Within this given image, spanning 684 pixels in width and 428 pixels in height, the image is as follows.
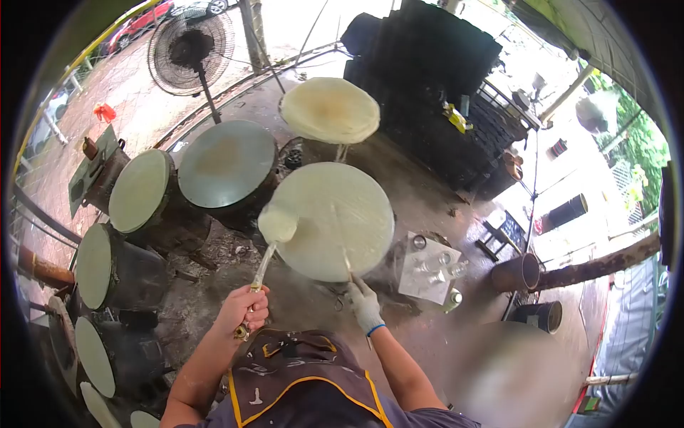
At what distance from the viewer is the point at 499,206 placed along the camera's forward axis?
74.72 inches

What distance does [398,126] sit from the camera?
155.2 centimetres

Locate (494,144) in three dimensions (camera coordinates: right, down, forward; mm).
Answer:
(1163, -558, 1324)

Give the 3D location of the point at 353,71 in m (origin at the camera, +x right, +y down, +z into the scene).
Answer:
(0.076, -1.191, 1.504)

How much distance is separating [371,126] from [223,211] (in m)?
0.638

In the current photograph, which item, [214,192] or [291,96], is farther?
[291,96]

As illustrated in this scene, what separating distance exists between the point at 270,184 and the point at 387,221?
0.419 metres

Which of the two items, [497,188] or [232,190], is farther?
[497,188]

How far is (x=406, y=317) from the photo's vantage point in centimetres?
138.9

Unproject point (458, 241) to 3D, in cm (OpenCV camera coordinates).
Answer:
(99.6, 21.2, 171.2)

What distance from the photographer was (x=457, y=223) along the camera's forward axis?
173.4 centimetres

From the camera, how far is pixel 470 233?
173.5 cm

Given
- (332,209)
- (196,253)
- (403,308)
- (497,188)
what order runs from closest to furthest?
1. (332,209)
2. (196,253)
3. (403,308)
4. (497,188)

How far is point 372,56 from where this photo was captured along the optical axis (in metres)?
1.404

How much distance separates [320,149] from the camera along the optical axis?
3.103 feet

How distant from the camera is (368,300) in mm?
517

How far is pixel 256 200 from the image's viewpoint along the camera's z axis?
2.375ft

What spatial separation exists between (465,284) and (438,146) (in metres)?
1.153

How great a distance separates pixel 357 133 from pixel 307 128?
0.185m

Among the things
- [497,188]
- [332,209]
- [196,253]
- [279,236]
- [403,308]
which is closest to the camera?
[279,236]

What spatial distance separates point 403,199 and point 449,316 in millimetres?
1045

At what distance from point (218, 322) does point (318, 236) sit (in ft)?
1.224

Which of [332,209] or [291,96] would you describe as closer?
[332,209]
